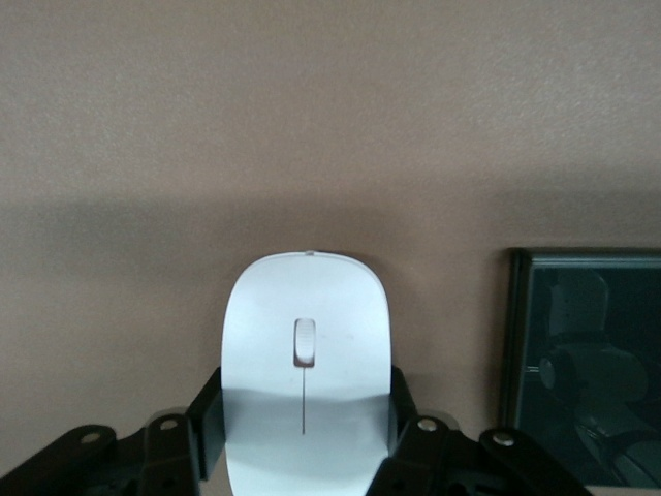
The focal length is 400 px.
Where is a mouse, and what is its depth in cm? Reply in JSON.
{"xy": [306, 350], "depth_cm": 13.2}
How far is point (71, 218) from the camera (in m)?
0.146
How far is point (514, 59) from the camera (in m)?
0.125
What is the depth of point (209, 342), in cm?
15.1
